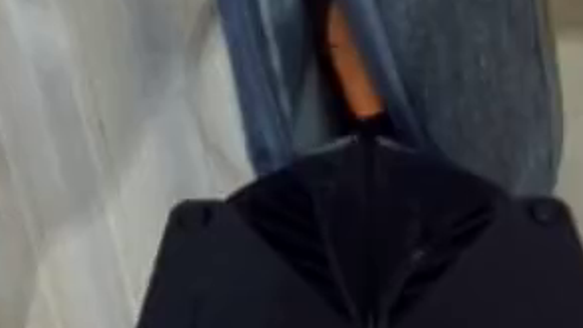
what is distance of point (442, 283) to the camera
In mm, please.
141 mm
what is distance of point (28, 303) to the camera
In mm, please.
359 mm
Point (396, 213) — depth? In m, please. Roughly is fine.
0.16 m
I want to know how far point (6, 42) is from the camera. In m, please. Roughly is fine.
0.31 m
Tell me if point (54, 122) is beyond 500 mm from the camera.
No
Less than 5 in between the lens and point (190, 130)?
No
